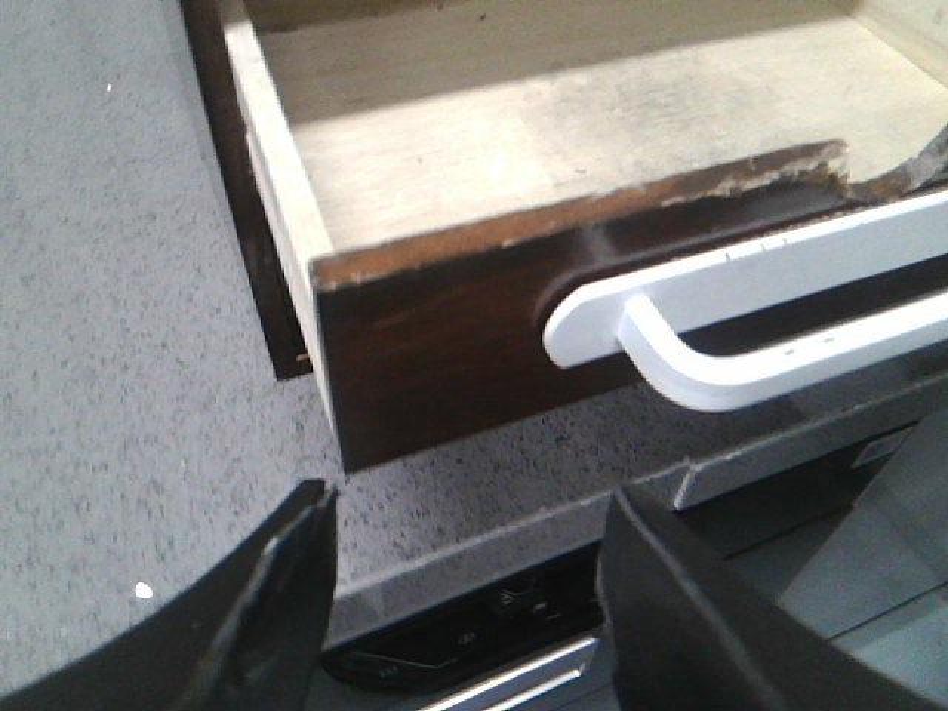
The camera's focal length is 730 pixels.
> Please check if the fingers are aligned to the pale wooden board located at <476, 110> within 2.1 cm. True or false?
false
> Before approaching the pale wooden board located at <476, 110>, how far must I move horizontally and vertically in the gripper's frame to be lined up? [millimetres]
4 mm right, then 48 mm up
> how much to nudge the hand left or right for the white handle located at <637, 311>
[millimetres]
42 mm right
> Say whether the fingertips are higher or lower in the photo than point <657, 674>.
higher
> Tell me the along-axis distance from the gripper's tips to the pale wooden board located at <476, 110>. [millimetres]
238 mm
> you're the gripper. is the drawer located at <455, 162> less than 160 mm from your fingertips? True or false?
false
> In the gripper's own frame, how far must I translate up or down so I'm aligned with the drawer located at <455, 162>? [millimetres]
30 mm up
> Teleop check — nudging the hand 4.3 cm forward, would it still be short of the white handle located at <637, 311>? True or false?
true
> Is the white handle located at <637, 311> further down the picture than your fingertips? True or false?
false
